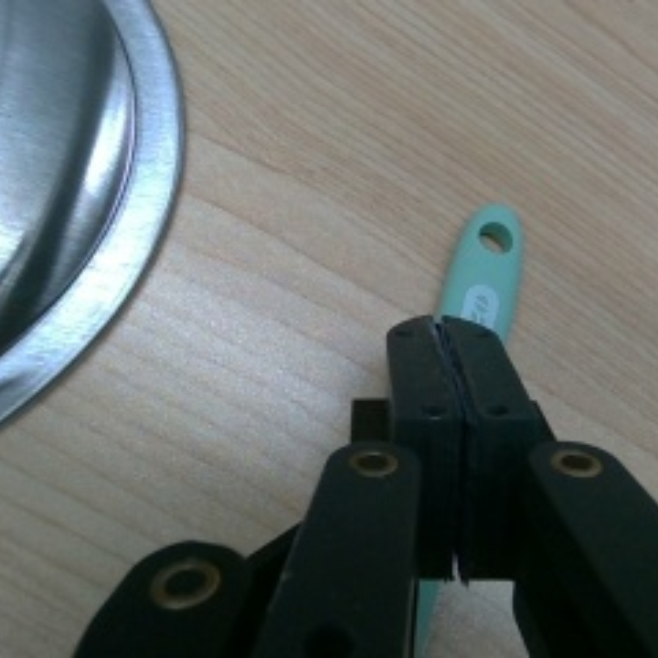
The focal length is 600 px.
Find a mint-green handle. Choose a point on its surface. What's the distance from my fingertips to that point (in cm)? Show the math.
Where the fingertips would meet: pixel (432, 374), depth ≈ 11.2 cm
Mint-green handle: pixel (481, 283), depth ≈ 11.4 cm
Forward = object depth - fingertip depth = 11.4 - 11.2 = 0.2 cm
Right of the fingertips ≈ 1.0 cm
Down from the fingertips ≈ -1.7 cm
Straight-line distance = √(forward² + right² + down²) = √(0.2² + 1.0² + (-1.7)²) = 2.0 cm
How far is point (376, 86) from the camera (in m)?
0.139
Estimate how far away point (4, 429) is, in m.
0.106
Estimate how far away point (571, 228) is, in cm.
13.7
